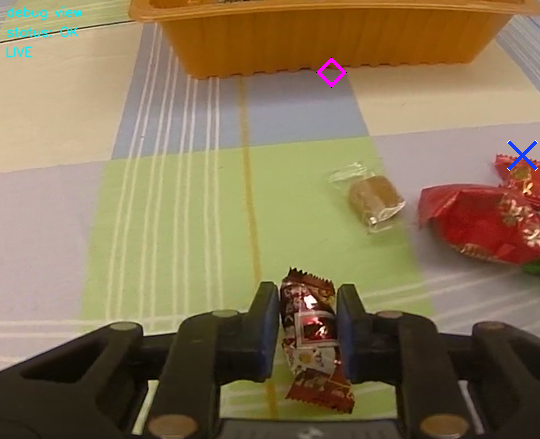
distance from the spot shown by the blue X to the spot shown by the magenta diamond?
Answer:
14.0 cm
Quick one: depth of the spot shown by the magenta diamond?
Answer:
30.6 cm
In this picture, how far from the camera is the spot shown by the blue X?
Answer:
25.2 cm
